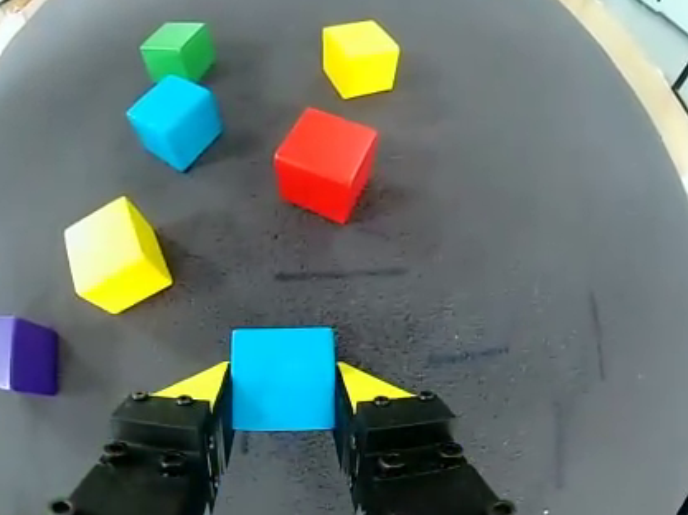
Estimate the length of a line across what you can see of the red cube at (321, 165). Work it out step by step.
Actual size ≈ 4.0 cm
Opposite edges: (303, 209), (342, 118)
Size in the image = √((342 − 303)² + (209 − 118)²) = 99 px
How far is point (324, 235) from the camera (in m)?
0.143
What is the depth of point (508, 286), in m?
0.129
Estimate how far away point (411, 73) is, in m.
0.183
